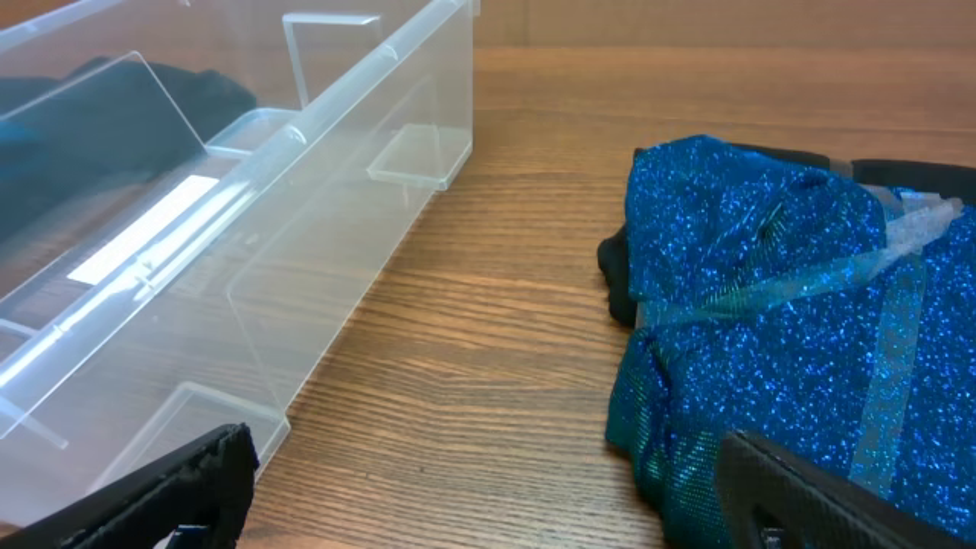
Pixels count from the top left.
L/R of the sparkly garment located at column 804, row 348 w.r.t. gripper: right
remaining fingertip advance to the sparkly garment (centimetres): 7.7
